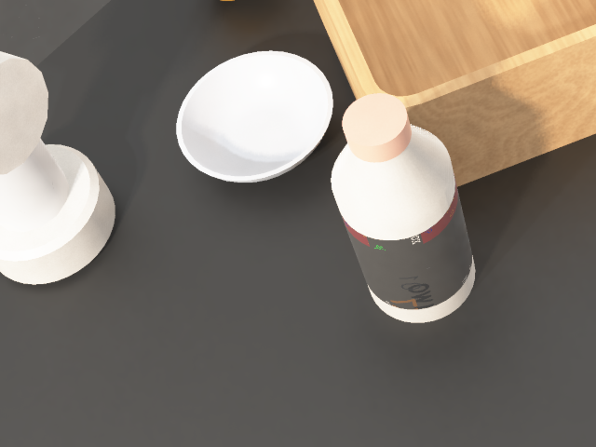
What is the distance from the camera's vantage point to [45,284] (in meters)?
0.74

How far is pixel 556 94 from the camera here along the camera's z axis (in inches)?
26.27

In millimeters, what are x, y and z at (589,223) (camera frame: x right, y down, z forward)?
(158, 0, 676)

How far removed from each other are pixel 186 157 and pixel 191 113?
0.04m

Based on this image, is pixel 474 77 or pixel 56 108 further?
pixel 56 108

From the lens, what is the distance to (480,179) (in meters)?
0.71

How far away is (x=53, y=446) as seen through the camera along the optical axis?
2.226 ft

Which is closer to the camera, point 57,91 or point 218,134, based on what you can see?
point 218,134

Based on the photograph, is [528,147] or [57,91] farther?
[57,91]

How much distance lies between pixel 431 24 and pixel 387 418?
0.862 ft

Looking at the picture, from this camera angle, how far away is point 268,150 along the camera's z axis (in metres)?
0.75

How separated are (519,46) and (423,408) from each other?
0.24m

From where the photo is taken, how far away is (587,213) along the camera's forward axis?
0.68 metres

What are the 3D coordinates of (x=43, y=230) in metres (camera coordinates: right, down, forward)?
(-0.146, 0.004, 0.716)

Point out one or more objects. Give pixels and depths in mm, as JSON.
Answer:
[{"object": "bottle", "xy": [402, 211], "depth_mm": 583}]

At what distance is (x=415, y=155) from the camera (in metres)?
0.58

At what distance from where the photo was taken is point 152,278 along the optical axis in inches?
28.47

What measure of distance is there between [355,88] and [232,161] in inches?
3.44
